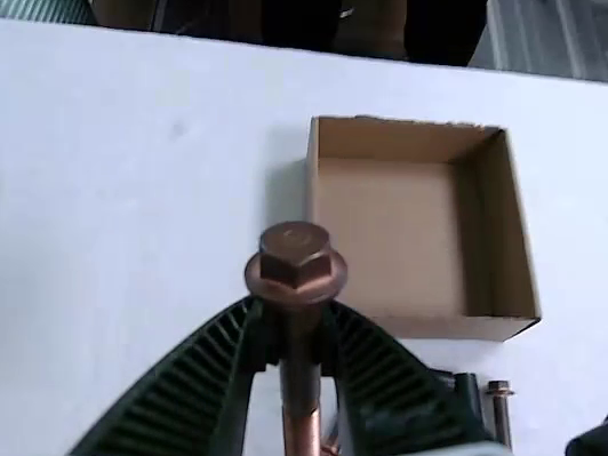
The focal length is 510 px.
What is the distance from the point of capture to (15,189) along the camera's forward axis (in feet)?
1.383

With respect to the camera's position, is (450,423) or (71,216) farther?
(71,216)

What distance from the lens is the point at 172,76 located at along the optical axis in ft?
1.626

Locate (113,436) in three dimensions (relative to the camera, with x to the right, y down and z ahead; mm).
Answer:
(-31, 34, 86)

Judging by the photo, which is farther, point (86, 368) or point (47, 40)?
point (47, 40)

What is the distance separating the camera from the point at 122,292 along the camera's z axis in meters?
0.385

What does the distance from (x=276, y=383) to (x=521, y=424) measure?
0.572 feet

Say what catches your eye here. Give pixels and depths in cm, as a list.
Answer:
- box (447,326): 36.2 cm
- copper bolt (296,266): 11.2 cm

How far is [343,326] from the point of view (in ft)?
0.391

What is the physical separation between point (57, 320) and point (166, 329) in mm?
75

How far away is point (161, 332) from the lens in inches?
14.65

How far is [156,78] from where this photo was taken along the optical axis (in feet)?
1.616

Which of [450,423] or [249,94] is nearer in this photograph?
[450,423]

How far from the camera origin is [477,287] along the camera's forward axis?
0.408 m

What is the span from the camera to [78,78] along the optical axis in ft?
1.590

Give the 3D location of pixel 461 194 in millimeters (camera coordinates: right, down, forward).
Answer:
(138, -29, 449)

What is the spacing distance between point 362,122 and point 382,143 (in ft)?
0.102

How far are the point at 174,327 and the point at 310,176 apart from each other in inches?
6.06
